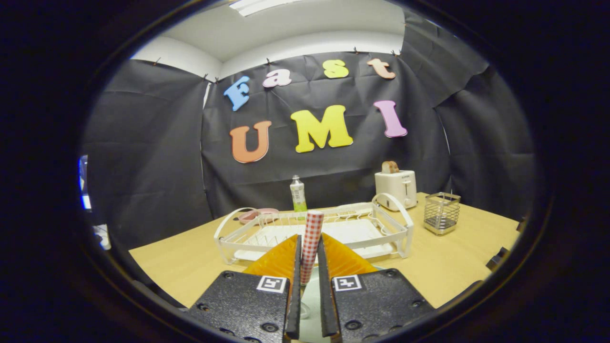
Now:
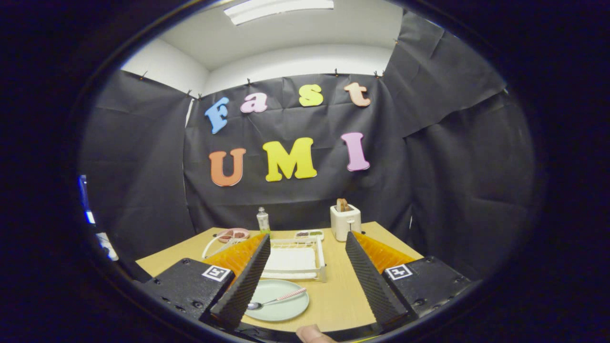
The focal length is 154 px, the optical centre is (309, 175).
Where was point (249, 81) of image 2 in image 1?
[268, 60]
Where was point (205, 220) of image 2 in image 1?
[225, 204]
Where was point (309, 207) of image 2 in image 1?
[347, 179]
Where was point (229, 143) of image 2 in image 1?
[252, 117]
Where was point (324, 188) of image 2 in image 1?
[363, 157]
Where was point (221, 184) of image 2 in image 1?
[245, 160]
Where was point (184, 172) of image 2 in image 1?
[202, 153]
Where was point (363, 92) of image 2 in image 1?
[386, 67]
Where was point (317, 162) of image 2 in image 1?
[352, 129]
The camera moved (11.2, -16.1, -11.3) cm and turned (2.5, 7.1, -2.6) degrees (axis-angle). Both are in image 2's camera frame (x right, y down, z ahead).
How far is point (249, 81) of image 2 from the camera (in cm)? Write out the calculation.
Same point in image 1: (268, 60)
Lens distortion: too large to triangulate
Depth ≈ 101.0 cm
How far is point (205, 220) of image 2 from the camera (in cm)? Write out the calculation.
Same point in image 1: (225, 204)
Lens distortion: too large to triangulate
Depth ≈ 92.0 cm
